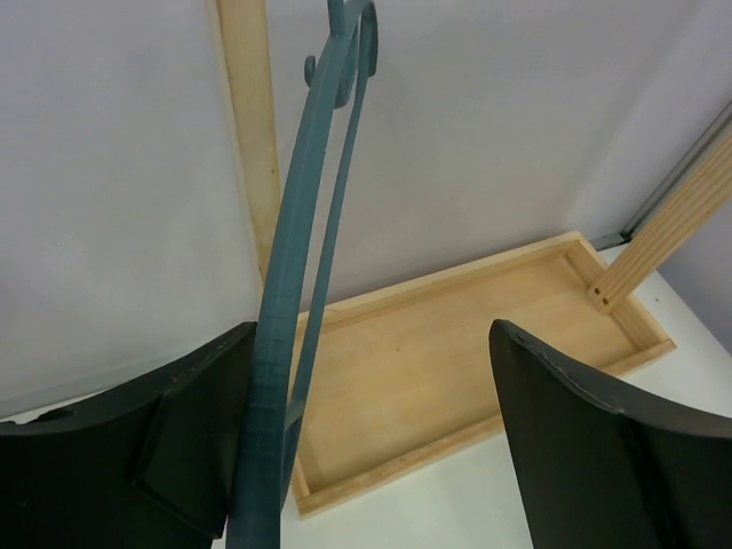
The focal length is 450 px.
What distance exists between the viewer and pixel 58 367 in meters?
0.551

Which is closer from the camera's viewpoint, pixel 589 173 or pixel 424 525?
pixel 424 525

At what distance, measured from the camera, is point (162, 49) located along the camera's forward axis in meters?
0.314

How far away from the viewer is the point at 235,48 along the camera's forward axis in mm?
166

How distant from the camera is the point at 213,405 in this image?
0.351ft

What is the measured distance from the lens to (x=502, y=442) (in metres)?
0.591

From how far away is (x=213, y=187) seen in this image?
426 millimetres

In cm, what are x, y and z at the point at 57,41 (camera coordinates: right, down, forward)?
(-20.4, -15.2, 28.7)

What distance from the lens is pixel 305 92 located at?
0.381 m

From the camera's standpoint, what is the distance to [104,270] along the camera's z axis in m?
0.456

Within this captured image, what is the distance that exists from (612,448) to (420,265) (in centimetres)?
62.1

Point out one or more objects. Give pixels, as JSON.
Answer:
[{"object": "thin grey-blue rod hanger", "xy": [292, 263]}]

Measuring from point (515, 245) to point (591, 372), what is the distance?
0.682 meters

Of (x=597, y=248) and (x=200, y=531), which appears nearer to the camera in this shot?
(x=200, y=531)

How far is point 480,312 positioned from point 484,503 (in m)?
0.273

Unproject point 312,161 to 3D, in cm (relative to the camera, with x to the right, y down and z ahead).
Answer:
(-1.8, -3.5, 13.6)

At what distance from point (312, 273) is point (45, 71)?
35.7 centimetres
